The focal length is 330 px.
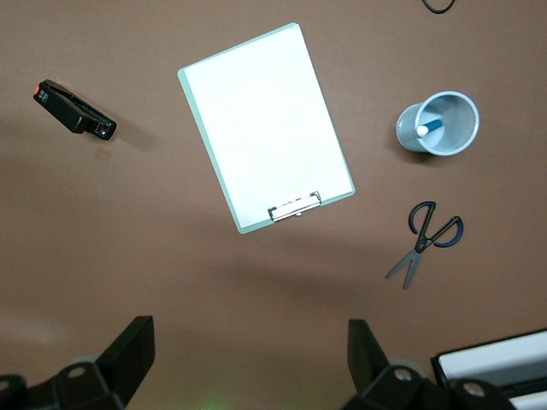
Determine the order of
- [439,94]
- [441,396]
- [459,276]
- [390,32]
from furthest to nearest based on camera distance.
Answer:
[459,276] → [390,32] → [439,94] → [441,396]

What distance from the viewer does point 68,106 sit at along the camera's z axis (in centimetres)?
51.5

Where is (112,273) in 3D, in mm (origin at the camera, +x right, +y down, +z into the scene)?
(-313, 129, 630)

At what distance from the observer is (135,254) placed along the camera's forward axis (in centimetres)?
62.3

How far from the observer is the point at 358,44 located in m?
0.551

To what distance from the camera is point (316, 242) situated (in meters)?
0.599

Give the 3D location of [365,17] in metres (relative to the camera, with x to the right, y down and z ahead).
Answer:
(0.149, -0.314, 0.545)

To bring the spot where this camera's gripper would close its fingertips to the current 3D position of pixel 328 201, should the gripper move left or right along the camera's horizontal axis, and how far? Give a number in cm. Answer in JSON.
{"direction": "right", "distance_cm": 10.4}

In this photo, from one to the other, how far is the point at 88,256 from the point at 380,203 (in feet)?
1.820

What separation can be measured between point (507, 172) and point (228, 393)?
65.5 cm

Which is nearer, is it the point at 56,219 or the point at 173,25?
the point at 173,25

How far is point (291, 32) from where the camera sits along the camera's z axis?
21.78 inches

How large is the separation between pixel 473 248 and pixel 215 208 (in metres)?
0.467

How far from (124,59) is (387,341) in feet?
2.292

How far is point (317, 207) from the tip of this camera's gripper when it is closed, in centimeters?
43.9

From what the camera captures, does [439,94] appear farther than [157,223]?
No

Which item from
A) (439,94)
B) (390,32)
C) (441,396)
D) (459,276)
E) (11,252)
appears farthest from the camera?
(11,252)

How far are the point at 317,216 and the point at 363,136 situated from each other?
161 millimetres

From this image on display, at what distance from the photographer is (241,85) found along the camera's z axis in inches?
22.42

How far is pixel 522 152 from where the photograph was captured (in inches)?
21.94

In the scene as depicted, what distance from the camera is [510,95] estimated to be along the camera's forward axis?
54.6 cm

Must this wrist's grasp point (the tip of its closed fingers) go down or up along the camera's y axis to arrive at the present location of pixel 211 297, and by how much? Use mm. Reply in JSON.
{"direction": "down", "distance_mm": 113}

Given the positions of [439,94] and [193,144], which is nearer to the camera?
[439,94]

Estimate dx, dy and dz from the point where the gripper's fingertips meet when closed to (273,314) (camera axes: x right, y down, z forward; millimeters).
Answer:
(8, 144, 457)

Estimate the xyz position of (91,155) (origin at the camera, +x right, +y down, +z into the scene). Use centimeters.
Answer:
(-33.9, -9.3, 60.3)

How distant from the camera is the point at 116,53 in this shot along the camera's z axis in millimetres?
576

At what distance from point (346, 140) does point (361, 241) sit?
0.593 ft
